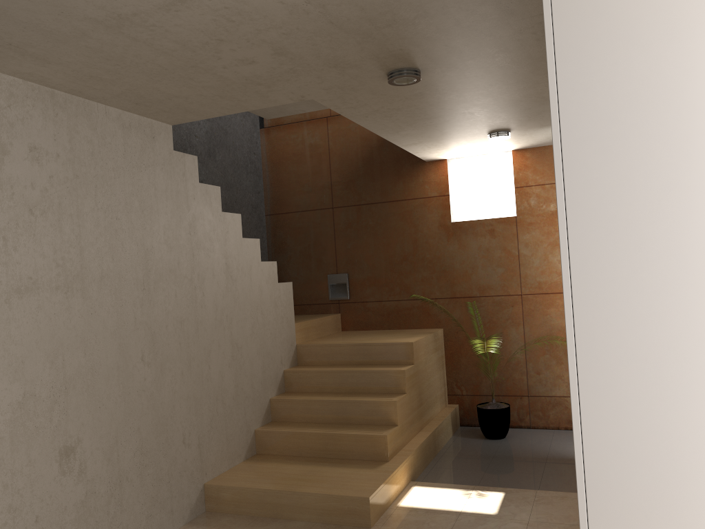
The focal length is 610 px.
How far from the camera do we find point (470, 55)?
2970 millimetres

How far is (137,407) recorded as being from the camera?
11.3 ft

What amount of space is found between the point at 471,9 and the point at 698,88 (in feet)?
3.87

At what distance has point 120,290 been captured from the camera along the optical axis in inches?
134

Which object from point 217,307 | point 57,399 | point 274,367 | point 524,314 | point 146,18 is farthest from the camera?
point 524,314

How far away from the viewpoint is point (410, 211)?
591cm

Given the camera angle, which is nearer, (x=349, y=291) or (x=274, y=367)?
(x=274, y=367)

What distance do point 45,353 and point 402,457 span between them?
2.44 meters

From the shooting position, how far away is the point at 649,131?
1525mm

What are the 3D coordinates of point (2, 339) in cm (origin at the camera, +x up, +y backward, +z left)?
(-33, -271, 155)

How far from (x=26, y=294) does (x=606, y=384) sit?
2519mm

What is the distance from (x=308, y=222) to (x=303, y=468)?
2.83 meters

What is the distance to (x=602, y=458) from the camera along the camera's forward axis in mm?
1575

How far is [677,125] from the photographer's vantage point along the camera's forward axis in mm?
1501

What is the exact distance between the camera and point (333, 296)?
20.4ft

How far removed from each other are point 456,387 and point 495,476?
147 centimetres

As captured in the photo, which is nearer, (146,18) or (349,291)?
(146,18)

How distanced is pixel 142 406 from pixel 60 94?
175 cm

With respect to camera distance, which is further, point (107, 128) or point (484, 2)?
point (107, 128)

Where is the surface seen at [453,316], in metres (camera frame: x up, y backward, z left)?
(-0.46, -5.37, -0.89)

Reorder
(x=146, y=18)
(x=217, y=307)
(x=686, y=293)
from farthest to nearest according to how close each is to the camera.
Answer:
(x=217, y=307)
(x=146, y=18)
(x=686, y=293)

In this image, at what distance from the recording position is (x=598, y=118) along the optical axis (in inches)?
61.7

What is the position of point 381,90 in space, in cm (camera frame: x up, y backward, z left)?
(98, -345, -17)
